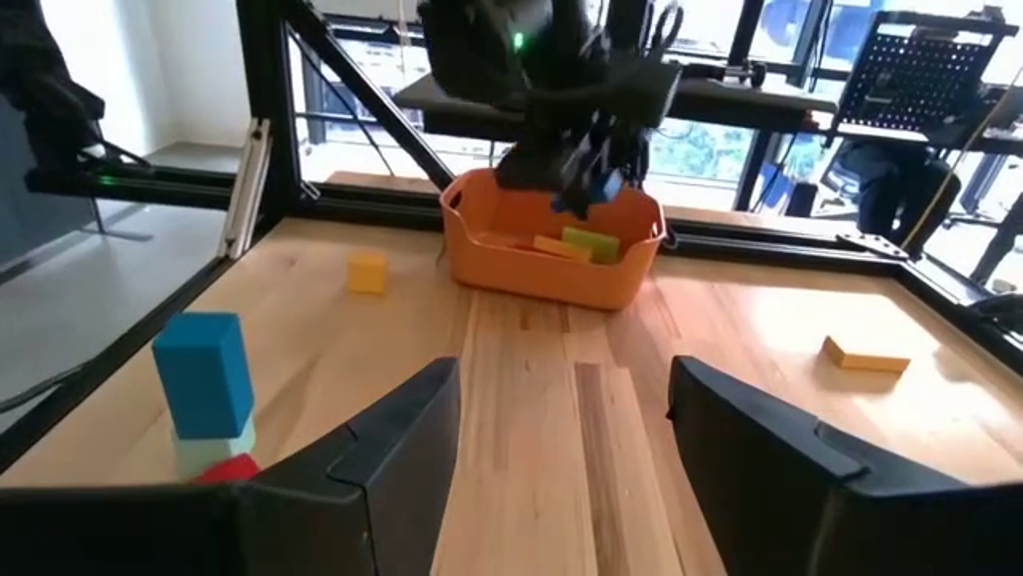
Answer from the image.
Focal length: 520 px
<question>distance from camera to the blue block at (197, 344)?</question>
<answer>Approx. 0.242 meters</answer>
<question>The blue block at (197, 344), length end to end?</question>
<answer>Approx. 0.066 meters</answer>
